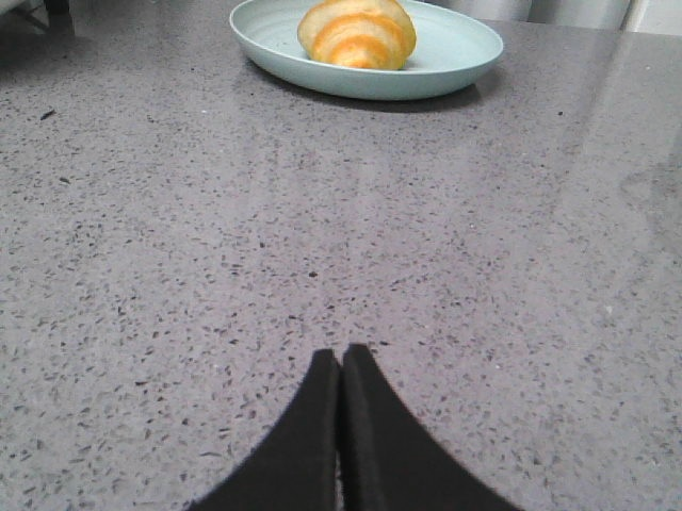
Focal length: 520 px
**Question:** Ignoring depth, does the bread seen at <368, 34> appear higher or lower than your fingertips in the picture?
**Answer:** In the picture, the bread seen at <368, 34> appears higher than the fingertips.

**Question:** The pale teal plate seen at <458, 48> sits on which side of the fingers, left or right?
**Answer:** Right, no doubt.

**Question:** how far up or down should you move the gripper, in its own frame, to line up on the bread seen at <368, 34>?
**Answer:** Move 7.9 cm up.

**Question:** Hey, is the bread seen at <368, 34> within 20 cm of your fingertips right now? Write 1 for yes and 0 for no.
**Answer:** 0

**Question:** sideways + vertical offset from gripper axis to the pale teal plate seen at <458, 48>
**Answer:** You'd move 9.8 cm right and 7.0 cm up.

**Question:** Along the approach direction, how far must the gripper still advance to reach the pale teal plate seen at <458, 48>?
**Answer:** I'd say 35.8 cm.

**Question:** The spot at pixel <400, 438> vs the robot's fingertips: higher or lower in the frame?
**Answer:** The spot at pixel <400, 438> is lower in the frame.

